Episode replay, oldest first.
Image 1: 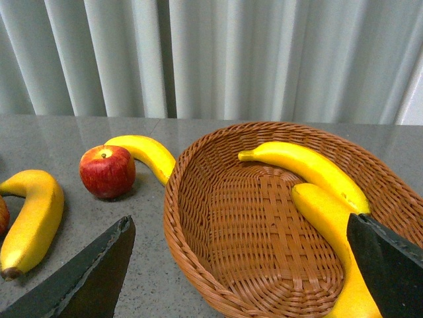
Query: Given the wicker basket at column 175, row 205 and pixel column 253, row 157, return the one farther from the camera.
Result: Looks like pixel column 253, row 157.
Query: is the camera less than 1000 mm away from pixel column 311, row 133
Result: yes
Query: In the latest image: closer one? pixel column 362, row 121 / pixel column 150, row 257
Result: Should be pixel column 150, row 257.
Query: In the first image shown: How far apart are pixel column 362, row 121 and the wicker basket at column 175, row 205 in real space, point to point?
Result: About 595 mm, straight-line.
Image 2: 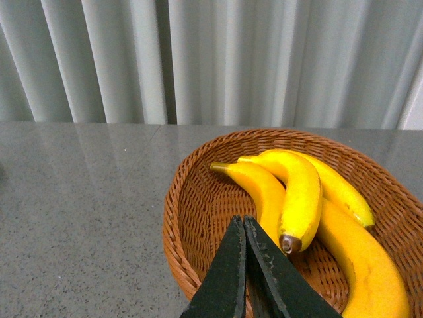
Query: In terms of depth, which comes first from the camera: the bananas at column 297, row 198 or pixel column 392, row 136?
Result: The nearer one is the bananas at column 297, row 198.
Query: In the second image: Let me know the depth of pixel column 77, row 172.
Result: Approximately 443 mm.
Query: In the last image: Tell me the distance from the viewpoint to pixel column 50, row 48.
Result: It's about 581 mm away.
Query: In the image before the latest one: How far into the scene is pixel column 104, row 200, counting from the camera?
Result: Approximately 365 mm.
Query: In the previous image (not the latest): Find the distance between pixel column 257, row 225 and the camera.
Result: 311 mm.
